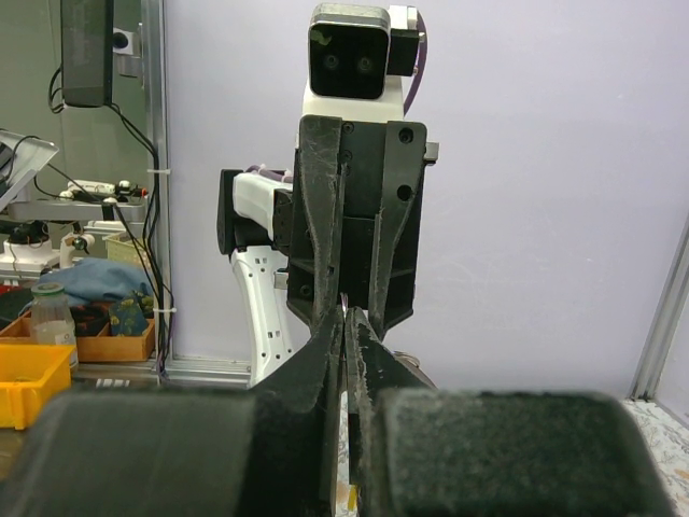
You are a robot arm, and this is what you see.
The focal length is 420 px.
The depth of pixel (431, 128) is 75 centimetres.
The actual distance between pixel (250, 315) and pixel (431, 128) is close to 46 centimetres.
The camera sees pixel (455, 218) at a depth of 80 centimetres.
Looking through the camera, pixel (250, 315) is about 54 centimetres away.
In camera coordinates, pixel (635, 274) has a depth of 85 centimetres.
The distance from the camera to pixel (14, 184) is 51 centimetres.
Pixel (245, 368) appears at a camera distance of 84 centimetres.
